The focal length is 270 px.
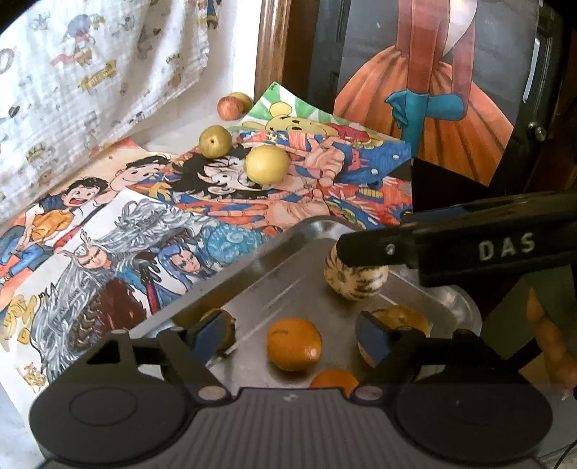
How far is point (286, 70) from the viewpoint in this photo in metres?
0.589

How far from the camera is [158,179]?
0.342 m

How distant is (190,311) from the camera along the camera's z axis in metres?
0.187

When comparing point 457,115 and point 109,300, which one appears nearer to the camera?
point 109,300

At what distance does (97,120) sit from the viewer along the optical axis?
29.5cm

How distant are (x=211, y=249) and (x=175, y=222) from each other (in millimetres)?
62

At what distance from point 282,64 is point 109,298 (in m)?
0.646

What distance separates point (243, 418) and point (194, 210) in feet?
0.916

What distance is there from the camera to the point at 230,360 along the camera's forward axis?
173 mm

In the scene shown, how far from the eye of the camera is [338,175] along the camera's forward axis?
1.288 feet

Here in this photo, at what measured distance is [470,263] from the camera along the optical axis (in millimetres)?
88

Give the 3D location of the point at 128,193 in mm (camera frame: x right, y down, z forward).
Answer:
(-213, -74, 299)

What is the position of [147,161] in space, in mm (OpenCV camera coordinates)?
(-242, -150, 387)

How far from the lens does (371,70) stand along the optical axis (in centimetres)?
66.1

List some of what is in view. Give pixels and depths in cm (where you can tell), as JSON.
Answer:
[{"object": "small brown fruit", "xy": [229, 319]}, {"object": "reddish fruit", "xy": [229, 108], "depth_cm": 55.0}, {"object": "greenish fruit", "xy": [215, 141], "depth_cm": 37.2}, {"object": "tan fruit", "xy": [400, 320]}, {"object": "metal tray", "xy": [252, 267], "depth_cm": 22.5}, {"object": "yellow fruit", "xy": [267, 164], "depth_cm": 32.7}]

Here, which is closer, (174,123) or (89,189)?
(89,189)

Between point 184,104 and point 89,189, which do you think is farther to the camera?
point 184,104

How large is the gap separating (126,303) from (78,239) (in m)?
0.130
